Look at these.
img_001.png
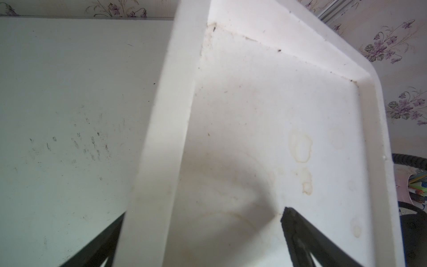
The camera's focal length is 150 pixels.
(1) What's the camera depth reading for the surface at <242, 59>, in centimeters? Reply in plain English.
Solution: About 11.0 cm from the camera.
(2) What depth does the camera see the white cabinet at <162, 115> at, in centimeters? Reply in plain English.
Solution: Somewhere near 6.9 cm.
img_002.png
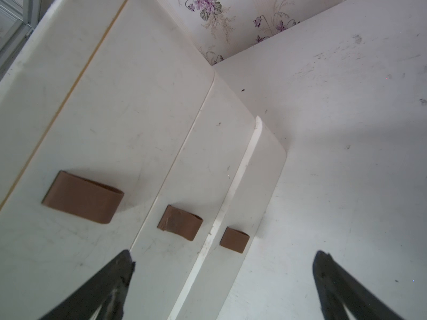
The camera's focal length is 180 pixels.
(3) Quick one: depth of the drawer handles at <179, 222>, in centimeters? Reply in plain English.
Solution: Estimated at 16.4 cm.
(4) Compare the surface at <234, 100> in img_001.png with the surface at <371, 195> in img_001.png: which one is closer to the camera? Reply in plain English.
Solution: The closer one is the surface at <234, 100> in img_001.png.
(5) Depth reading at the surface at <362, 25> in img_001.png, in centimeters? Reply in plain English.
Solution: Somewhere near 56.1 cm.
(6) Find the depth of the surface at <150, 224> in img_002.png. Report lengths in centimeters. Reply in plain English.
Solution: It's roughly 14.9 cm from the lens.
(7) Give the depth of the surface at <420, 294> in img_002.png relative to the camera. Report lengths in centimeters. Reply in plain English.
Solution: Estimated at 13.6 cm.
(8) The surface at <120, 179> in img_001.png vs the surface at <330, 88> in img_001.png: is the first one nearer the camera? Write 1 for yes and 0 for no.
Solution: 0
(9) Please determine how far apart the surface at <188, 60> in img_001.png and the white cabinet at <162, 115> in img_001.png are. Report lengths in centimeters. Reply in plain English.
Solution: They're about 2.9 cm apart.
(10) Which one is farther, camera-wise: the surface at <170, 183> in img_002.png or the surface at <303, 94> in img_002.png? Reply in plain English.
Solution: That would be the surface at <303, 94> in img_002.png.
